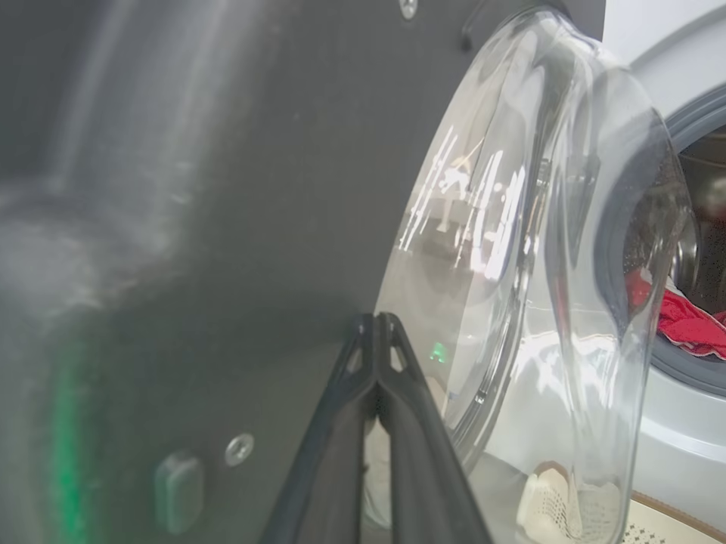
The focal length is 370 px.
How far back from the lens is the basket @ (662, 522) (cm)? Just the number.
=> 44.4
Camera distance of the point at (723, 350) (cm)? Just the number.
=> 41.2
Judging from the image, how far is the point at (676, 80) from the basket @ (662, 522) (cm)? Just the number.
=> 52.3
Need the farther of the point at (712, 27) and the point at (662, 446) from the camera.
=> point at (662, 446)
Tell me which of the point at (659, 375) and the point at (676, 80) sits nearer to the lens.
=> point at (676, 80)
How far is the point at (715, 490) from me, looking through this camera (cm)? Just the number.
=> 41.6
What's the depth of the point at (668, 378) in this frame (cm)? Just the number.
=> 42.5
